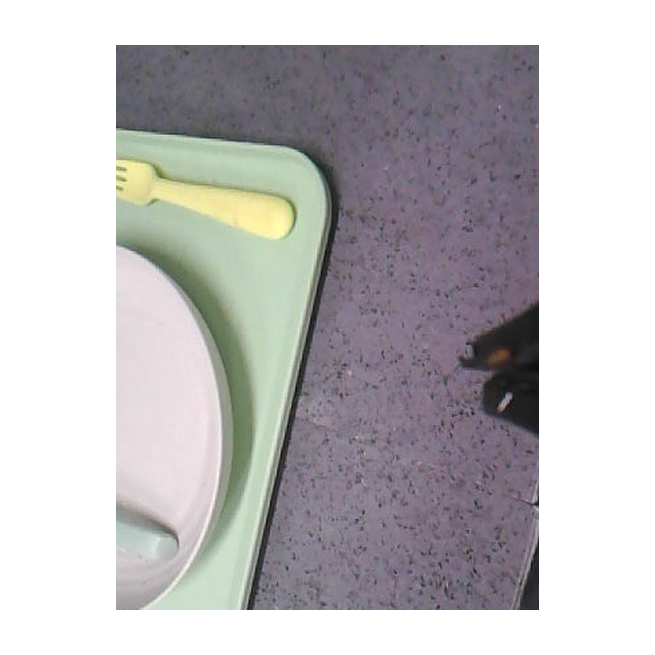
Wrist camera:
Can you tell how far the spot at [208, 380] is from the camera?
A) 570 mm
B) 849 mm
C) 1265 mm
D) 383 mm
D
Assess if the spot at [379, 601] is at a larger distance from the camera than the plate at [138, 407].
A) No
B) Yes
A
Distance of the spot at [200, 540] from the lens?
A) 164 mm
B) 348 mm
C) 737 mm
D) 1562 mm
B
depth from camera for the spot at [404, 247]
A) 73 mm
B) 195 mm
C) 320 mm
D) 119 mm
C
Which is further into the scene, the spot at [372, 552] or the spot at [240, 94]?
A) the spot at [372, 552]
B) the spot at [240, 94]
B
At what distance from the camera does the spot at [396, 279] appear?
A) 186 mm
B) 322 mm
B
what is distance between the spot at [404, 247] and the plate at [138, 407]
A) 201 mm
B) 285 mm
A
